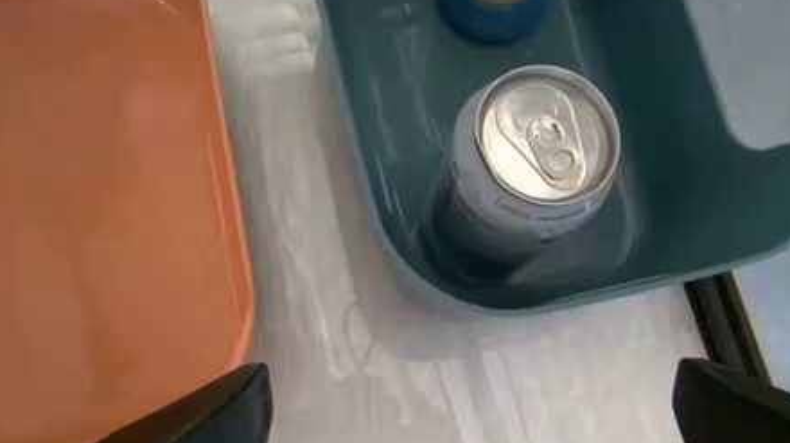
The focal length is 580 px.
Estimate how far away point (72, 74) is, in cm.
31.7
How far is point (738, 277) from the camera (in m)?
0.33
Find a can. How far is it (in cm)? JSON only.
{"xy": [535, 153], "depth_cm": 20.8}
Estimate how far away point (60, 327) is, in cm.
29.2
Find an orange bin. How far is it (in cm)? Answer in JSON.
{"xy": [52, 298], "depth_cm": 29.4}
